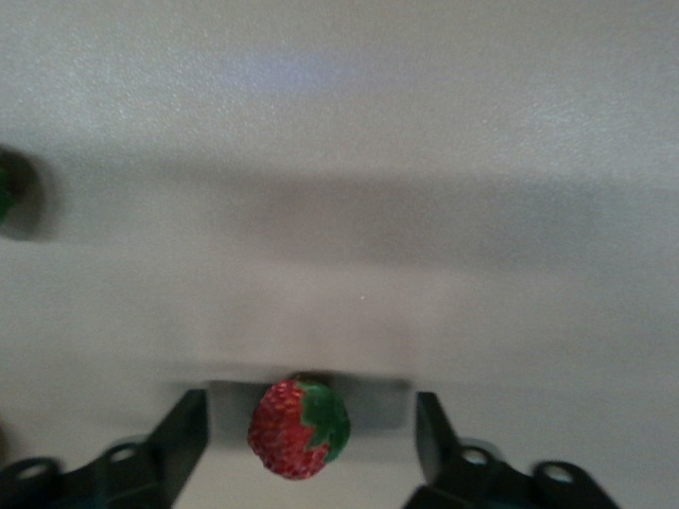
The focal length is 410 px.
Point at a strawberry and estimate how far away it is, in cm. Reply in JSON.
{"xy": [297, 428], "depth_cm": 13.4}
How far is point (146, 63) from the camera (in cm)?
12.7
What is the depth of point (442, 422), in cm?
12.7
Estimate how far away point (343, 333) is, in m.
0.149
